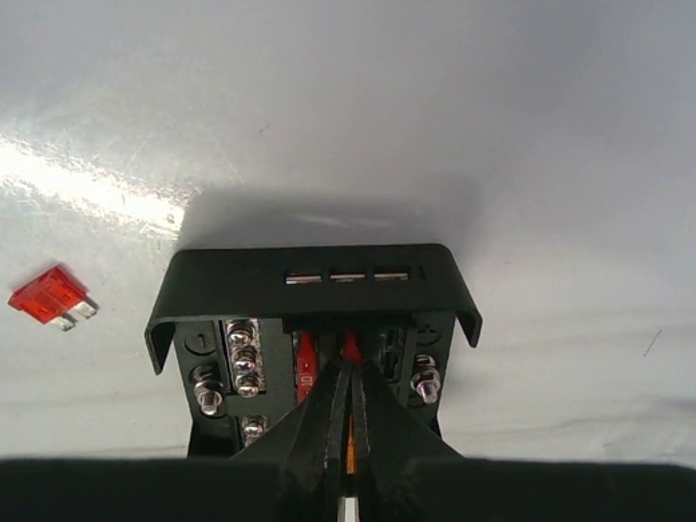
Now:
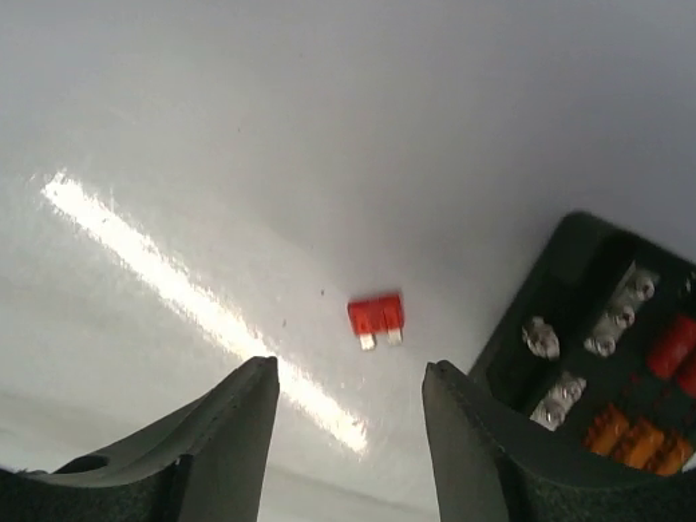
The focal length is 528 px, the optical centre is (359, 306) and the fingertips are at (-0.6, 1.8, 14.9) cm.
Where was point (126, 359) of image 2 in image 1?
out of view
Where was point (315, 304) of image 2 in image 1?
out of view
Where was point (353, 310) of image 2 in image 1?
[16, 300]
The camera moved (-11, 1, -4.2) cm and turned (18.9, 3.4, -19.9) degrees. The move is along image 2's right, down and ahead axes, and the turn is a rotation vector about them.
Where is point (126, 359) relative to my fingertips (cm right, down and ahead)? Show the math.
Match in image 1: out of view, so can't triangulate
Estimated depth ≈ 20.0 cm
Right of the camera = (x - centre x) × depth / focal length = (126 - 359) × 20.0 / 528 = -8.8 cm
Down from the camera = (y - centre y) × depth / focal length = (359 - 306) × 20.0 / 528 = 2.0 cm
From the fingertips = (right, down, depth) - fingertips = (-8.8, 2.0, 20.0) - (-0.6, 1.8, 14.9) = (-8.2, 0.2, 5.1) cm
Between the fingers? no
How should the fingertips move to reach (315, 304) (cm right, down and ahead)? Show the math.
Match in image 1: out of view, so can't triangulate
Estimated depth ≈ 19.1 cm
Right of the camera = (x - centre x) × depth / focal length = (315 - 359) × 19.1 / 528 = -1.6 cm
Down from the camera = (y - centre y) × depth / focal length = (304 - 306) × 19.1 / 528 = -0.1 cm
From the fingertips = (right, down, depth) - fingertips = (-1.6, -0.1, 19.1) - (-0.6, 1.8, 14.9) = (-1.0, -1.9, 4.2) cm
Between the fingers? no
